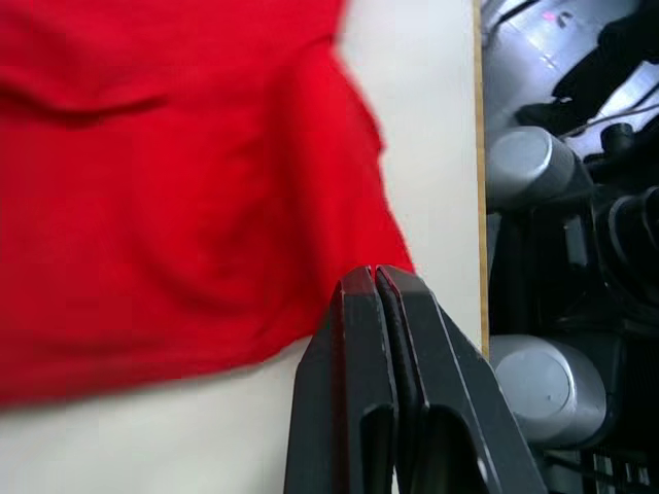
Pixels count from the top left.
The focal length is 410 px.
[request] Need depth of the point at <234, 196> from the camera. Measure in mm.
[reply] 156 mm
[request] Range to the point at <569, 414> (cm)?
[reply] 31.9 cm
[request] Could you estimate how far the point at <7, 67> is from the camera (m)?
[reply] 0.149 m
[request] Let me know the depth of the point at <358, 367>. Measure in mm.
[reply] 61 mm
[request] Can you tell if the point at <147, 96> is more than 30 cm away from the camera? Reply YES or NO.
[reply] NO
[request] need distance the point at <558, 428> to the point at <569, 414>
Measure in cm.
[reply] 1.5 cm
